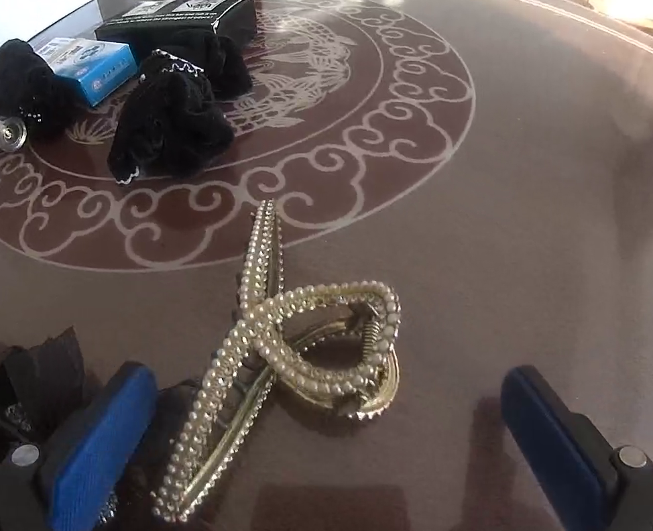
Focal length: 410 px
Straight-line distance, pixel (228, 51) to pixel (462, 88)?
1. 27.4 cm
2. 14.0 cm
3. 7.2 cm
2. 14.0 cm

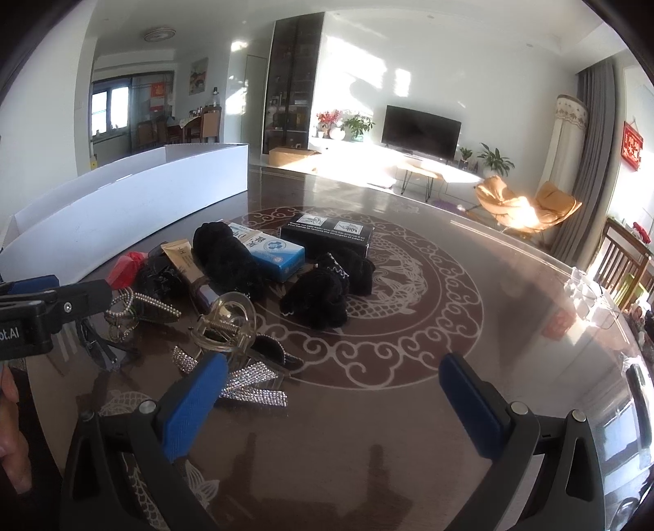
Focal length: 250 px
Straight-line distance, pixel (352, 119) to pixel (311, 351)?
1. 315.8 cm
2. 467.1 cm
1. 315.8 cm

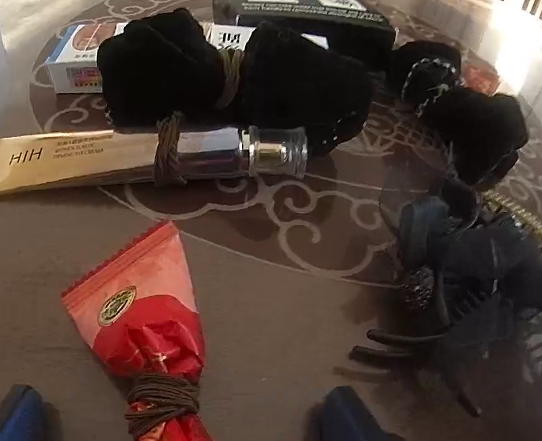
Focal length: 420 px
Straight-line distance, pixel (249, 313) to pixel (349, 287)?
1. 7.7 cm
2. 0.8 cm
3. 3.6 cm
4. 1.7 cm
3. 3.6 cm

